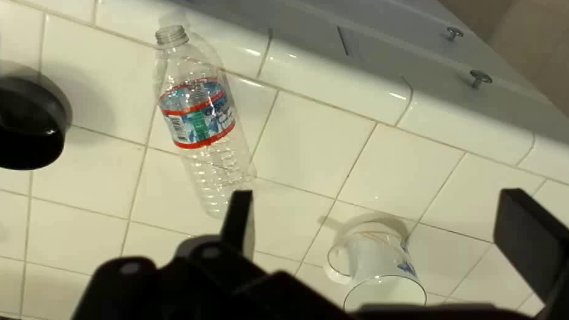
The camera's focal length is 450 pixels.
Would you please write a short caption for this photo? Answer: Bottle and mug on a tiled counter
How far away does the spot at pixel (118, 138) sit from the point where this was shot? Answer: 48.8 cm
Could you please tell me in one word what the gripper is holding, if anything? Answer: Nothing
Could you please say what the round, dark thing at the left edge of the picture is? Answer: It looks like a shiny black rounded object, possibly a bowl or cup, though it is only partly in view.
